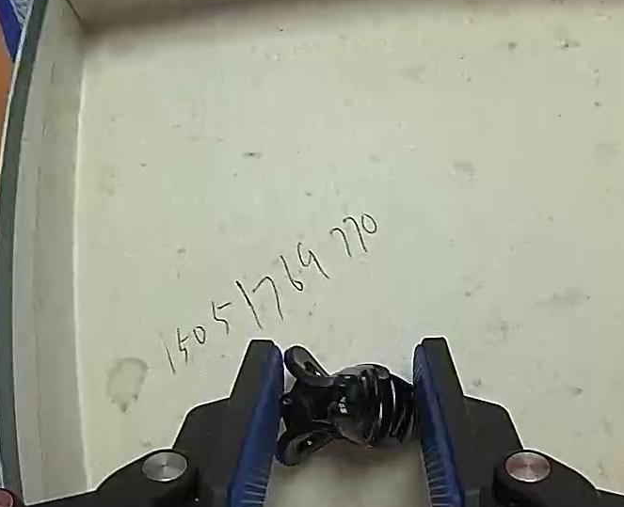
depth from camera for the small black hair clip near <339, 403> around 12.6 centimeters
From the camera, how far is the shallow cream tray near <42, 92>? around 14.3 centimeters
Depth reading at the point at <289, 275>? around 14.6 centimeters
So how far away from us is the point at <497, 231> in this picture? around 14.6 centimeters
Estimate how far from the lens the handwritten numbers near <273, 290> is. around 14.5 centimeters
Tell me the distance from the viewpoint to the point at <319, 464>. around 13.2 centimeters
